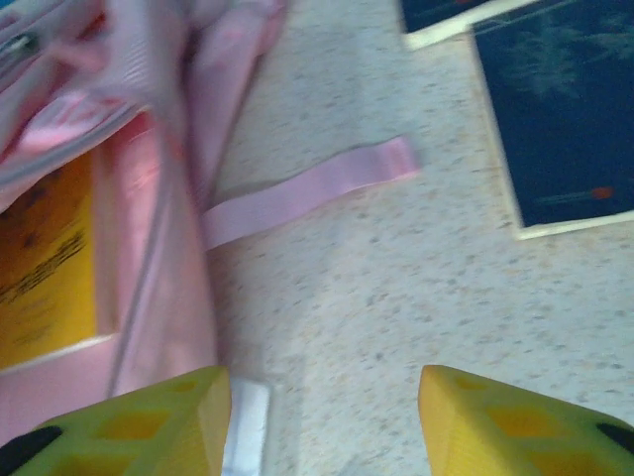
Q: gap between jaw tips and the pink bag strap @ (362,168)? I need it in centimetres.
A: ~17.5 cm
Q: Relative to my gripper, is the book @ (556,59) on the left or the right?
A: right
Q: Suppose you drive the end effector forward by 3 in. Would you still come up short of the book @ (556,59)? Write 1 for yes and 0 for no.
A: 1
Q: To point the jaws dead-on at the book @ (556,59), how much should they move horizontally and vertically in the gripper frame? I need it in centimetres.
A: right by 12.3 cm and up by 6.9 cm
